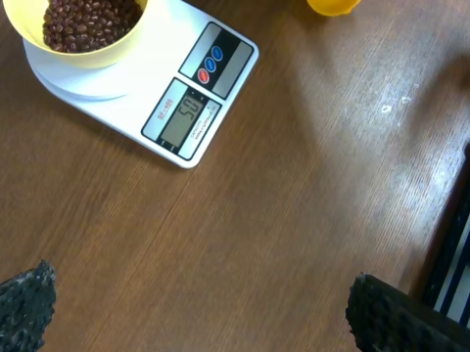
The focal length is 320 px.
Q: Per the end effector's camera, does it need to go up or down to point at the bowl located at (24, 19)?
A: up
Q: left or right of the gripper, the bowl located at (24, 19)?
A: left
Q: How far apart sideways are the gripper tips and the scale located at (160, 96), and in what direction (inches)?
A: left: 1.8
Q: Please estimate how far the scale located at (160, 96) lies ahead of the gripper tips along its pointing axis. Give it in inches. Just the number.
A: 9.6
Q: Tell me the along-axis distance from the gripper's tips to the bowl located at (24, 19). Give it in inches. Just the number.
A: 8.9
